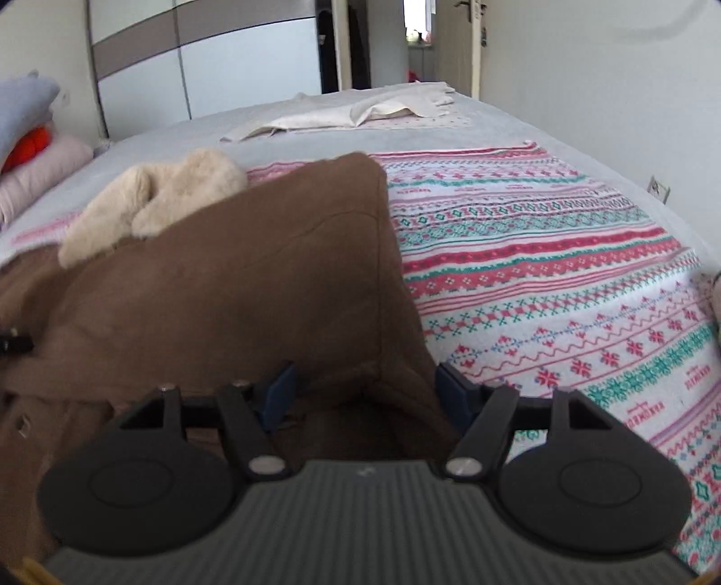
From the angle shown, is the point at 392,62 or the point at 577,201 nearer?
the point at 577,201

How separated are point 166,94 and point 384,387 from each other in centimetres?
226.9

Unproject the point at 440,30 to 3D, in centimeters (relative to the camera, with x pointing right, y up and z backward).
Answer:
(51.6, 182.8, -175.8)

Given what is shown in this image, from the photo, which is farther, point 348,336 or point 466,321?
point 466,321

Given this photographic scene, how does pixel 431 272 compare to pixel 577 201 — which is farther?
pixel 577 201

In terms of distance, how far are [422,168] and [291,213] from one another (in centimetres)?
24.6

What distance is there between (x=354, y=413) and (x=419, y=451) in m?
0.033

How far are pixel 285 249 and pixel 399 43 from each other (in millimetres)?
3593

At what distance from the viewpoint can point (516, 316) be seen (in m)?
0.199

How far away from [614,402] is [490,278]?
12.5 centimetres

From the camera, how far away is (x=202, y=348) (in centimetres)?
16.8

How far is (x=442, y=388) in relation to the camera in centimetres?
12.4

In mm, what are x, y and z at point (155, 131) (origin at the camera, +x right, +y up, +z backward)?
(-855, 656, -1043)

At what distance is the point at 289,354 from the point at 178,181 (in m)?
0.275

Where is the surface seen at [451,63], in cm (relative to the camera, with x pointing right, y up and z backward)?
(55.5, 150.6, -176.3)

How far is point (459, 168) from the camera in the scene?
0.413 m

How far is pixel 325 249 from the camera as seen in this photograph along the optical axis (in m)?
0.199

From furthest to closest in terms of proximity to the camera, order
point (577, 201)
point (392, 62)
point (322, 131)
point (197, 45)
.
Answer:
point (392, 62) > point (197, 45) > point (322, 131) > point (577, 201)

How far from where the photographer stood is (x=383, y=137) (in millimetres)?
549

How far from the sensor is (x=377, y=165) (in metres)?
0.262

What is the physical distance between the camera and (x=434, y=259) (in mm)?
251

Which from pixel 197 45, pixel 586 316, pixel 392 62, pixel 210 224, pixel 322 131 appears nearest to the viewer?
pixel 586 316

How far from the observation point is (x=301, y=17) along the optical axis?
1.373 m
